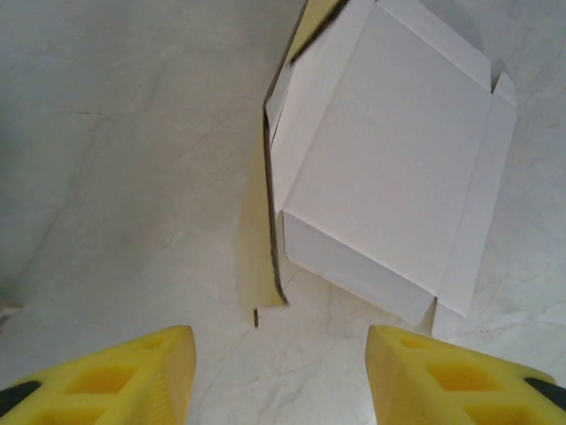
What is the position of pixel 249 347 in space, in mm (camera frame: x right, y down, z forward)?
(-19, 89, 230)

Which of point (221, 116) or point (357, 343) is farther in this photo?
point (221, 116)

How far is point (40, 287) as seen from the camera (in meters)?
0.221

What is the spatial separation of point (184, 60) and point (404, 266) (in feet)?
0.766

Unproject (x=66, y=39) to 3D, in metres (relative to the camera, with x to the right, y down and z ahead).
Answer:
(-0.162, -0.134, 0.264)

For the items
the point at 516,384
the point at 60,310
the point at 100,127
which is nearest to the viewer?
the point at 516,384

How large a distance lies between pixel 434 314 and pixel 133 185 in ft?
0.778

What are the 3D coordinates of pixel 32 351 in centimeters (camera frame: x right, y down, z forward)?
(-15.1, 8.5, 21.2)

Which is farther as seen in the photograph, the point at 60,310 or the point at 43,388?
the point at 60,310

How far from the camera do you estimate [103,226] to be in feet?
0.772

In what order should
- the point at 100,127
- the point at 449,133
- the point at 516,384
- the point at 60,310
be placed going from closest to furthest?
1. the point at 516,384
2. the point at 60,310
3. the point at 100,127
4. the point at 449,133

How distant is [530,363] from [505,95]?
227mm

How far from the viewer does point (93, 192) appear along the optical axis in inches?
9.43

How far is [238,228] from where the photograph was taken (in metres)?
0.248

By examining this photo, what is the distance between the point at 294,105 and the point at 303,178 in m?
0.061

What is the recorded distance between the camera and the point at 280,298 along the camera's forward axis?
0.241 metres

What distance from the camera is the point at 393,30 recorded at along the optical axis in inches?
12.26

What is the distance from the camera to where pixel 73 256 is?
0.748ft

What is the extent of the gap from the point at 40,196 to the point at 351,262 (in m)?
0.222

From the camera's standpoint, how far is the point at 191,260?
0.238m

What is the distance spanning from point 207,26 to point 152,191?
14.8 cm

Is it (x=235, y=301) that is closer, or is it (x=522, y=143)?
(x=235, y=301)

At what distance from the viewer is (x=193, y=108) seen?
26.5 centimetres
